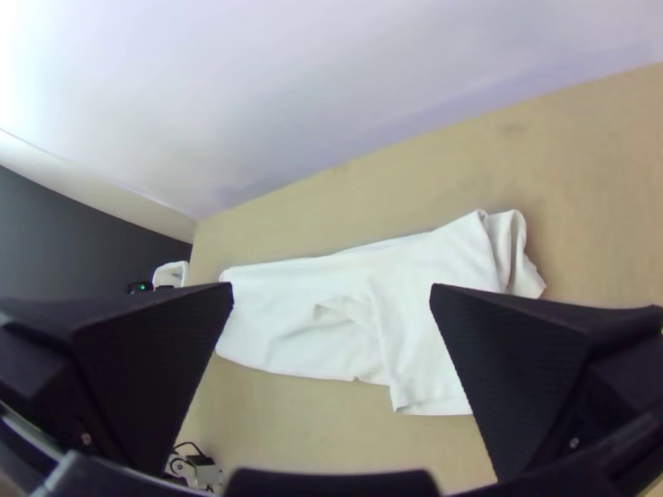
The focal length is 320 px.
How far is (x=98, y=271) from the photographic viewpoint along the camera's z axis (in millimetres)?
1420

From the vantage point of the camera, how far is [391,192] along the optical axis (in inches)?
18.32

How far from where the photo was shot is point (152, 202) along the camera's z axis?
1.212 m

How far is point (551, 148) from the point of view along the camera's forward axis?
1.004 ft

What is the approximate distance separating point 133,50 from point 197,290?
605mm

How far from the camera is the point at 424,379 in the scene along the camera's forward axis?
1.140 ft

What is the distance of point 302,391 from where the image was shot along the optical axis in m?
0.479

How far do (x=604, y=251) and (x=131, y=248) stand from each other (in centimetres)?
196.5

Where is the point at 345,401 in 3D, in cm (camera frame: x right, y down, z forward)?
(2.0, 22.3, 42.0)

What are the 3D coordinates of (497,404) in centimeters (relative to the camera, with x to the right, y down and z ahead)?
(4.2, 4.2, 6.7)

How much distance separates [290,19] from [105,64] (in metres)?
0.418

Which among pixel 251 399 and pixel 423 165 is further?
pixel 251 399

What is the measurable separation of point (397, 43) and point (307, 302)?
439 millimetres

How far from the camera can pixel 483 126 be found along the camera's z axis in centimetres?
38.0

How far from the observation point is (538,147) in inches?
12.56

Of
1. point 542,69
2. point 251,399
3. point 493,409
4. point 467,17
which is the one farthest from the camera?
point 251,399

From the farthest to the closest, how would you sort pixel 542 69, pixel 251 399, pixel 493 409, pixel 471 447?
pixel 251 399 > pixel 542 69 > pixel 471 447 > pixel 493 409

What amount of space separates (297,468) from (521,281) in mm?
445

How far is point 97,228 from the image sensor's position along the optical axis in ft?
4.671

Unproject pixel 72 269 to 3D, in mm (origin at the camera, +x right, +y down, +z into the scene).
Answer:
(-1411, 165, 1298)

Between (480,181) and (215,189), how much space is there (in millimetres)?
858

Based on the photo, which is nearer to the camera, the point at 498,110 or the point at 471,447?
the point at 471,447

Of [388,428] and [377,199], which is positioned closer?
[388,428]
